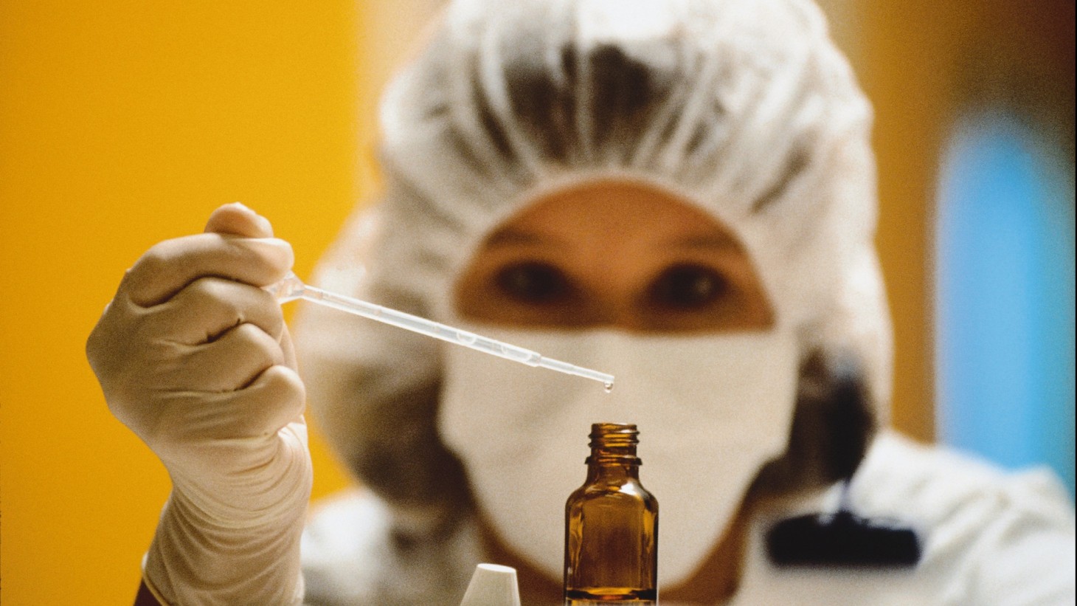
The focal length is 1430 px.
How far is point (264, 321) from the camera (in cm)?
45.6
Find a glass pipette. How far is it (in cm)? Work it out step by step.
Position in the image: (426, 325)
Endpoints: (265, 287), (611, 381)
Apparent span = √((611 − 265)² + (381 − 287)²) = 359 px
True span ≈ 11.4 cm
Depth = focal length × true span ÷ apparent span = 1430 × 11.4 ÷ 359 = 45.4 cm
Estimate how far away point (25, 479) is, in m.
0.67
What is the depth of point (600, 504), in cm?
43.6
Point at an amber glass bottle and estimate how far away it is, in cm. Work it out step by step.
Position in the image: (612, 526)
Endpoints: (610, 604), (614, 423)
Apparent span = √((614 − 610)² + (604 − 423)²) = 181 px
True span ≈ 5.5 cm
Depth = focal length × true span ÷ apparent span = 1430 × 5.5 ÷ 181 = 43.5 cm
